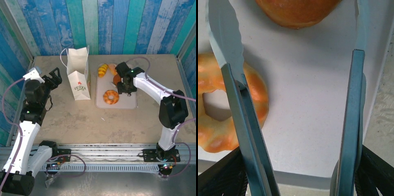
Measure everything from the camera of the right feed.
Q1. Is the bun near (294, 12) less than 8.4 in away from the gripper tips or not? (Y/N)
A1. Y

